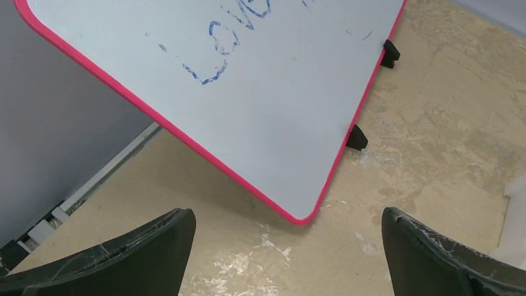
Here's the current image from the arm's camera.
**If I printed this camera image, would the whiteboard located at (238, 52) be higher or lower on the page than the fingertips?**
higher

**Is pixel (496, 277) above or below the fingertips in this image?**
below

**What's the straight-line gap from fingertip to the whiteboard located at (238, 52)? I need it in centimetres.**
19.5 centimetres

